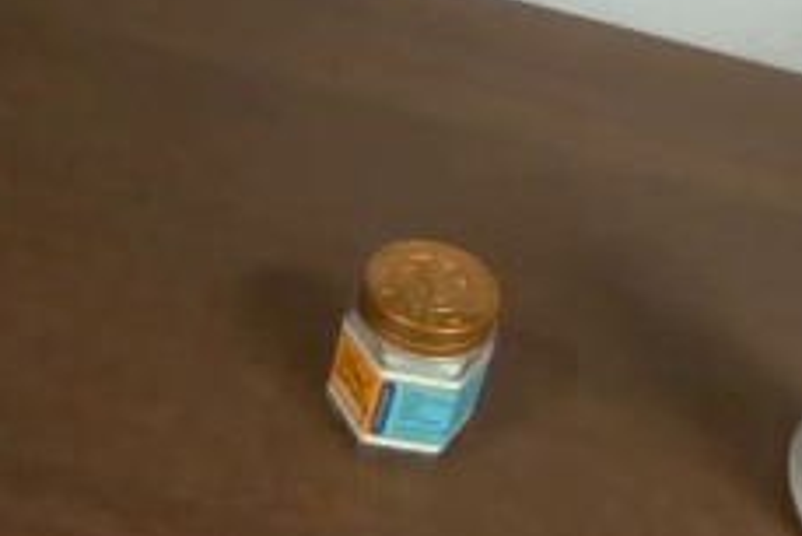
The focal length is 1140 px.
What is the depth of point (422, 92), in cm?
51.6
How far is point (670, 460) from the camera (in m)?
0.346
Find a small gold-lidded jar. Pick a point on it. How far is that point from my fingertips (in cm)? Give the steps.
Where the fingertips would meet: pixel (404, 503), depth ≈ 9.5 cm
Small gold-lidded jar: pixel (415, 348), depth ≈ 30.2 cm
Ahead = object depth - fingertip depth = 30.2 - 9.5 = 20.7 cm
Right of the fingertips ≈ 0.1 cm
Down from the fingertips ≈ 3.2 cm
Distance = sqrt(ahead^2 + right^2 + down^2) = sqrt(20.7^2 + 0.1^2 + 3.2^2) = 20.9 cm
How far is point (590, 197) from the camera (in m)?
0.467
